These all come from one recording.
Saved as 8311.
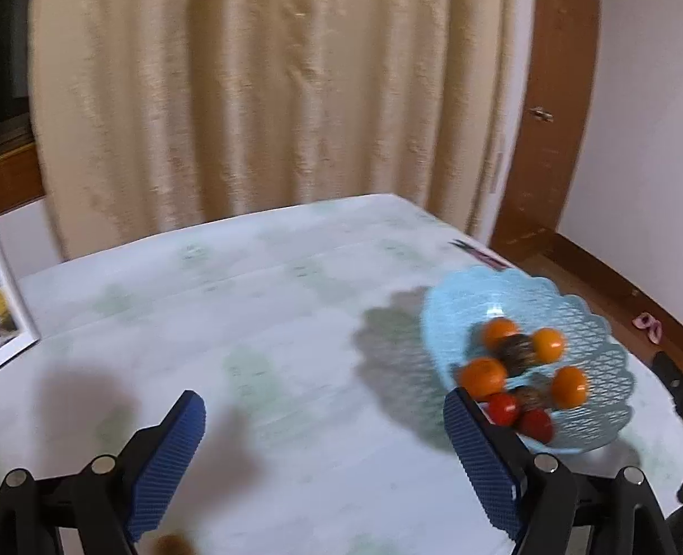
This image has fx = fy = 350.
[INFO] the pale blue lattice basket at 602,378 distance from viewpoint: 24 cm
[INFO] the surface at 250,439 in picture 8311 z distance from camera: 22 cm
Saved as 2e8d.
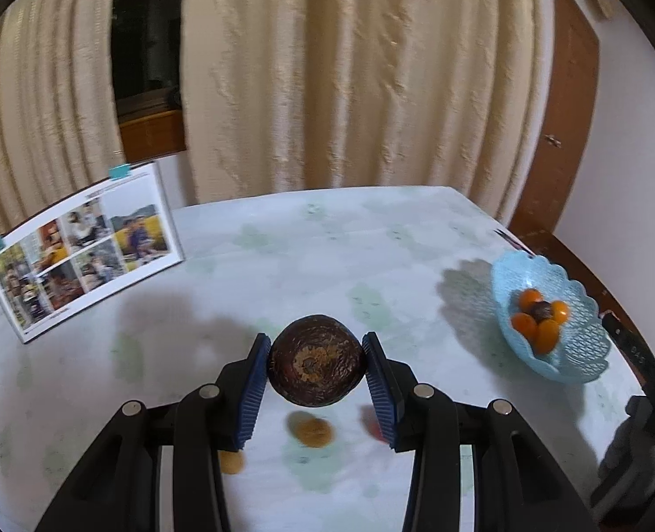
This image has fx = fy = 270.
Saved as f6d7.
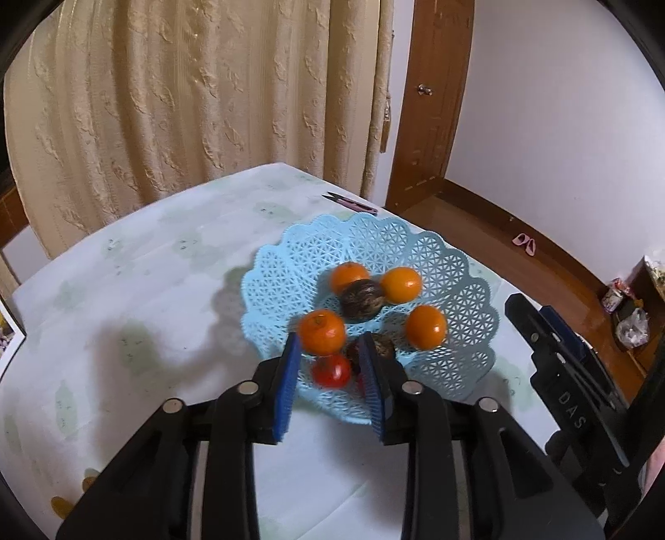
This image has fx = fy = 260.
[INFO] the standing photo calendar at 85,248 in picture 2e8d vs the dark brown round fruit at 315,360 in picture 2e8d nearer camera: The dark brown round fruit
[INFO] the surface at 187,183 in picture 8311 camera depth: 64 cm
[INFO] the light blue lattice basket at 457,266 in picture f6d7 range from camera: 23 cm
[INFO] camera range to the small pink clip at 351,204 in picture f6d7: 39 cm
